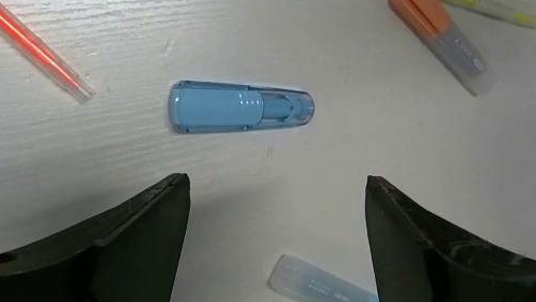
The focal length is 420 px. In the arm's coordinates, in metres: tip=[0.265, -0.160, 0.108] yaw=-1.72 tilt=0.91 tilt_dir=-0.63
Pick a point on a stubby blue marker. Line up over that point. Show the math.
Stubby blue marker: at (204, 106)
Where the gripper would land: (192, 151)
Offset right in the image ≈ 0.002 m
Offset up in the image ≈ 0.025 m
Image right, in the arm's axes = (cos(yaw), sin(yaw)) = (cos(-1.72), sin(-1.72)) = (-0.149, -0.989)
Image up, in the arm's axes = (-sin(yaw), cos(yaw)) = (0.989, -0.149)
Move = offset right × image right + offset up × image up = 0.002 × (-0.149, -0.989) + 0.025 × (0.989, -0.149) = (0.024, -0.006) m
Target = tip + move = (0.265, -0.160) + (0.024, -0.006) = (0.289, -0.166) m
Distance to move = √(0.024² + (-0.006)²) = 0.025 m
Lined up before the move (within 0.02 m)? 0.025 ≥ 0.02, so no
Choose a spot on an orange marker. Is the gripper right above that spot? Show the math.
Orange marker: at (414, 1)
Where the gripper would land: (192, 151)
Offset right in the image ≈ 0.142 m
Offset up in the image ≈ 0.091 m
Image right, in the arm's axes = (cos(yaw), sin(yaw)) = (cos(-1.72), sin(-1.72)) = (-0.149, -0.989)
Image up, in the arm's axes = (-sin(yaw), cos(yaw)) = (0.989, -0.149)
Move = offset right × image right + offset up × image up = 0.142 × (-0.149, -0.989) + 0.091 × (0.989, -0.149) = (0.069, -0.154) m
Target = tip + move = (0.265, -0.160) + (0.069, -0.154) = (0.334, -0.314) m
Distance to move = √(0.069² + (-0.154)²) = 0.169 m
Lined up (within 0.02 m)? 0.169 ≥ 0.02, so no
